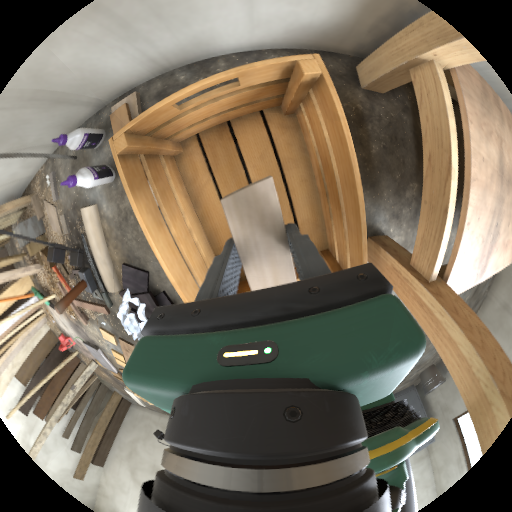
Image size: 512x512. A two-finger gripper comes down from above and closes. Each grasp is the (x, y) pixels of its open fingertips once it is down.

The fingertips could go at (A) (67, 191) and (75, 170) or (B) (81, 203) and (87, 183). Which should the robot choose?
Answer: A

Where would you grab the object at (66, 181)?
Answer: [[69, 194], [76, 170]]

